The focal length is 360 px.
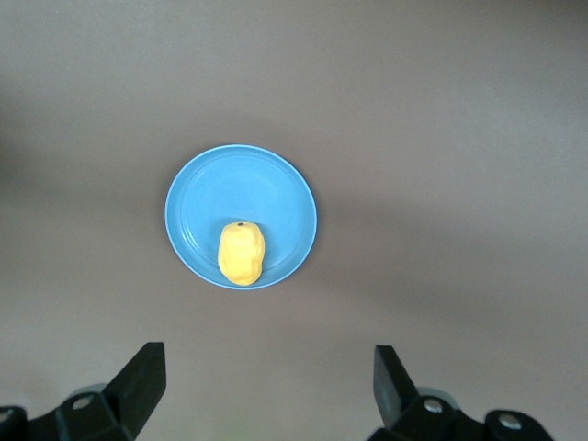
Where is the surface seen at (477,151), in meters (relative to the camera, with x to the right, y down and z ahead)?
(0.237, -0.093, 0.463)

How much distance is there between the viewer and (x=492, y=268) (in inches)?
20.02

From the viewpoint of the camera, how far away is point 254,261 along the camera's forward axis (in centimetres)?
45.8

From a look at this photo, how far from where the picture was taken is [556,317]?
52.9 centimetres

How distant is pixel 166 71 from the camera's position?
435 millimetres

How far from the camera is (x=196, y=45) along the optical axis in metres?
0.427

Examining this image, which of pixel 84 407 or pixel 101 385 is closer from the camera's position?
pixel 84 407

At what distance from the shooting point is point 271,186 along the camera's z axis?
471 mm

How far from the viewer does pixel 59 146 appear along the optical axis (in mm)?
461

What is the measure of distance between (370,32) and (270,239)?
0.945 ft

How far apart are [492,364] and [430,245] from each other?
0.230 m

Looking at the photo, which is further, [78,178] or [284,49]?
[78,178]

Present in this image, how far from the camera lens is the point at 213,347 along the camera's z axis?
0.547 m

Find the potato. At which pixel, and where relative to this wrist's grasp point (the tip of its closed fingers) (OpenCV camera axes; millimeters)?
(242, 254), offset (-57, -19, 285)

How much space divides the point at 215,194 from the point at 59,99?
0.227 meters

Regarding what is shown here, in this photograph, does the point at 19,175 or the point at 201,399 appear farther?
the point at 201,399

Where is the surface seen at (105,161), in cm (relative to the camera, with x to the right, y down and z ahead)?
(-25.3, -8.0, 46.7)

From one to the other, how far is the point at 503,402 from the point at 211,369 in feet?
1.552
